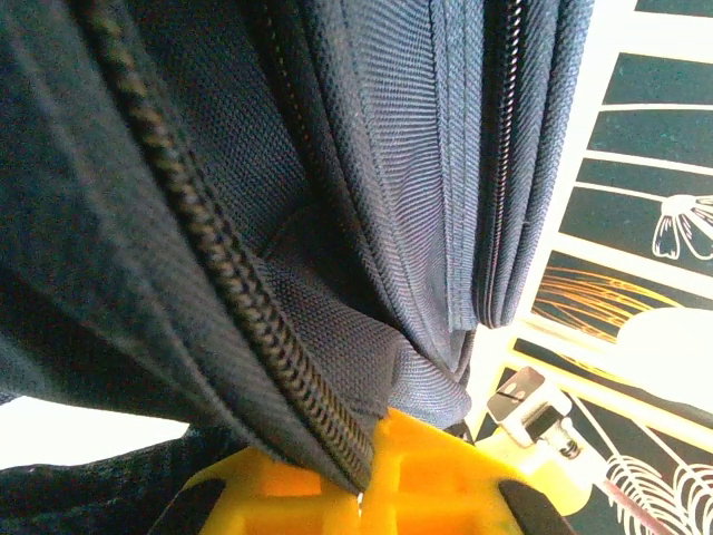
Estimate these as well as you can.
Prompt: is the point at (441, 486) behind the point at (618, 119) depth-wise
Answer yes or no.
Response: No

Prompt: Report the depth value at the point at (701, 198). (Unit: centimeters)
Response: 58.0 cm

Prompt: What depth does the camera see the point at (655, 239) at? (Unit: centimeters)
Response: 65.6 cm

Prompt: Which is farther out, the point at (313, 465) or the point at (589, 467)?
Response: The point at (589, 467)

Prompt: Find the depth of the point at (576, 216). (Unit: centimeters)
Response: 70.0 cm

